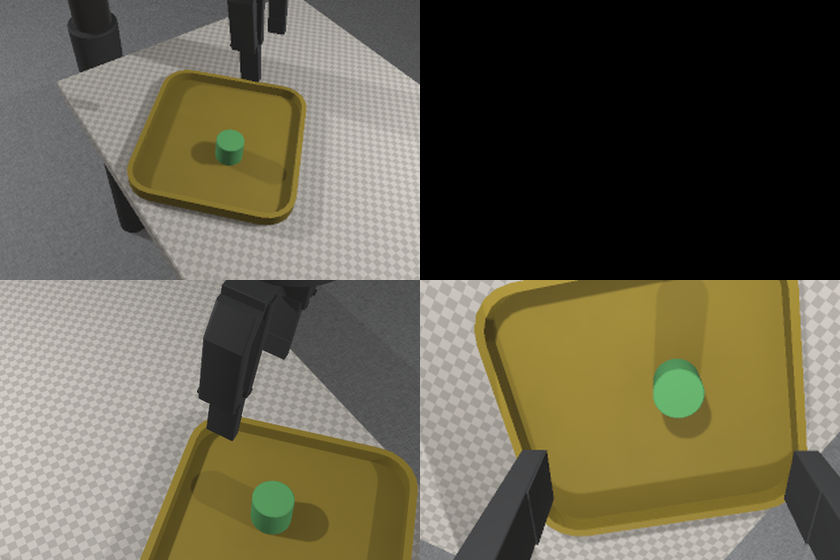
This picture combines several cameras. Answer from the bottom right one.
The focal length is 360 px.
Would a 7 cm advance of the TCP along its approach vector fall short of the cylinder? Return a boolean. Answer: true
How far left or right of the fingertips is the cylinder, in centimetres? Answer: right: 1.4 cm
